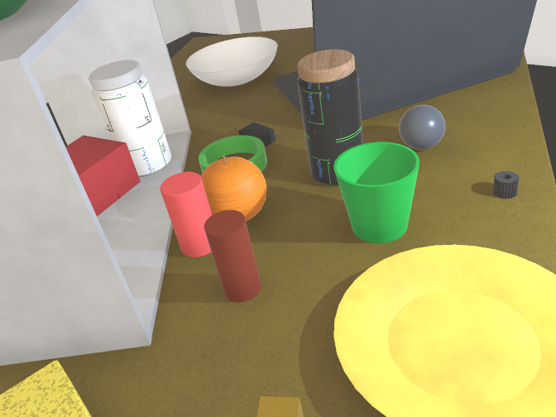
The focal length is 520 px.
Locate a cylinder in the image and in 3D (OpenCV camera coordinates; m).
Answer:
[233, 255], at (-0.041, 0.043, 0.476)

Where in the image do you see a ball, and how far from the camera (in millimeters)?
(422, 127), 644 millimeters

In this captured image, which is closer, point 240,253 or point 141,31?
point 240,253

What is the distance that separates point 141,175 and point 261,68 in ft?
1.081

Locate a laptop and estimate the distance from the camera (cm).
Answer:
[418,46], 71.9 cm

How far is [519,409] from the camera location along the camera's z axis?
372mm

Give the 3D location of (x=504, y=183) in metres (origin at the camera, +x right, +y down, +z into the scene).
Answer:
(0.240, -0.027, 0.565)

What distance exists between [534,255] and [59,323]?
0.443m

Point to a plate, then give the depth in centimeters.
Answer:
[471,337], 43.2 centimeters

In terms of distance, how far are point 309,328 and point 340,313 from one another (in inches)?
1.42

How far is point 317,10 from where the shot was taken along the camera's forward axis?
629 mm

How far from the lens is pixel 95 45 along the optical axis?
73.8 centimetres

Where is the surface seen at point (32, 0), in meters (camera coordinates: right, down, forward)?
(-0.228, -0.194, 0.478)

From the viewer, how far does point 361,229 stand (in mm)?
545

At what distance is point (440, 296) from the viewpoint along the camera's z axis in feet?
1.551

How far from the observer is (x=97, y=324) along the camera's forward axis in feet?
1.525

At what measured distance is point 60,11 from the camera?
415 mm

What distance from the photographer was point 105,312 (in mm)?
456

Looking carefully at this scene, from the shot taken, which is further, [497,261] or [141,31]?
[141,31]

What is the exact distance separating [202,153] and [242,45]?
1.316 feet
